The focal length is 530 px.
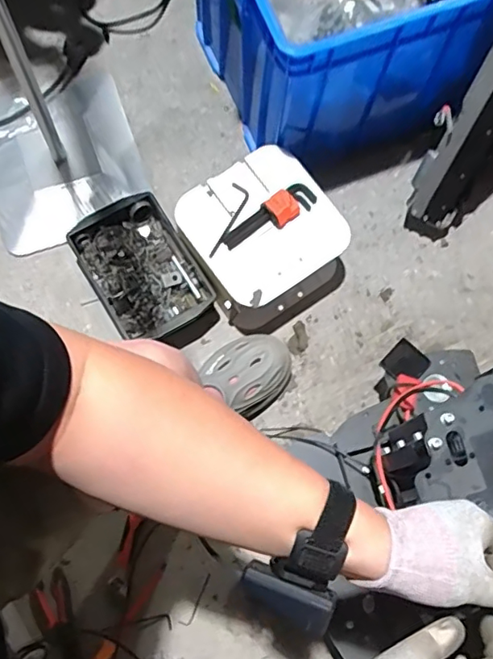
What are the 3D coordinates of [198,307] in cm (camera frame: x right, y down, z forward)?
(-8.4, -2.8, 94.9)

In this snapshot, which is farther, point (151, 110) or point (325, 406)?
point (151, 110)

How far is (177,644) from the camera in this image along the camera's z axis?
0.81 meters

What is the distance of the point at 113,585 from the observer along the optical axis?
2.702 ft

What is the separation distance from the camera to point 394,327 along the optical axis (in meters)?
1.02

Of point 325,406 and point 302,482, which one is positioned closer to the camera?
point 302,482

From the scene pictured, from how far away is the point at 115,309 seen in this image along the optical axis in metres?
0.96

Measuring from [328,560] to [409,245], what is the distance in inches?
33.59

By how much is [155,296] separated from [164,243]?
0.365ft

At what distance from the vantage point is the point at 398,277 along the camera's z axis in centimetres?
106.6

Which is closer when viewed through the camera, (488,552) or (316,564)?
(316,564)

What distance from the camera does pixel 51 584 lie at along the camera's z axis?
32.24 inches

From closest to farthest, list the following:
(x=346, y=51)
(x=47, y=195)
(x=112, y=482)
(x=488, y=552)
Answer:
(x=112, y=482) < (x=488, y=552) < (x=346, y=51) < (x=47, y=195)

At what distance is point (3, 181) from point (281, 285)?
57.7 centimetres

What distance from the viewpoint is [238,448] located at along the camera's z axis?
336 mm

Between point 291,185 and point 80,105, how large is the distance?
47.1 cm

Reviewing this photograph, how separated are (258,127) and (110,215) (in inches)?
13.12

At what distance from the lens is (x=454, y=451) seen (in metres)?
0.53

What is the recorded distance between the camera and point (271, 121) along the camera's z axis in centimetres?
102.4

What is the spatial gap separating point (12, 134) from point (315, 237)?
62.1 cm

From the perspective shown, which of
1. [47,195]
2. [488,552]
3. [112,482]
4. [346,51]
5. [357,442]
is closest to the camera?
[112,482]

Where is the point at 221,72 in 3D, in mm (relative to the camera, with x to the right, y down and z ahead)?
(-53, -501, 1195)

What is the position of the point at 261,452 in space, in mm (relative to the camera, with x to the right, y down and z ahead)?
(10, 82, 338)
